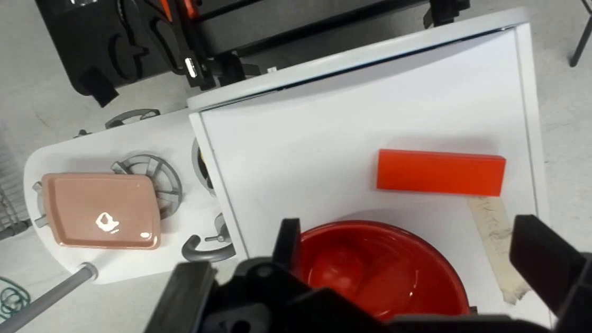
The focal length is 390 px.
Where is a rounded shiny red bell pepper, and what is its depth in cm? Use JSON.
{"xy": [338, 267], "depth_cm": 29.8}
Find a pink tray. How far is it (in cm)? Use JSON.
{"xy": [101, 211], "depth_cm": 74.0}
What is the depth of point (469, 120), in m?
0.29
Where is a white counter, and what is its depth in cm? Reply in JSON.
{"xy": [296, 154], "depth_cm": 31.0}
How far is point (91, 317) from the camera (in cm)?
140.7
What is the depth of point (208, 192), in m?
0.74
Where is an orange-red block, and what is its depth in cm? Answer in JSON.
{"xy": [440, 172], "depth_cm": 29.0}
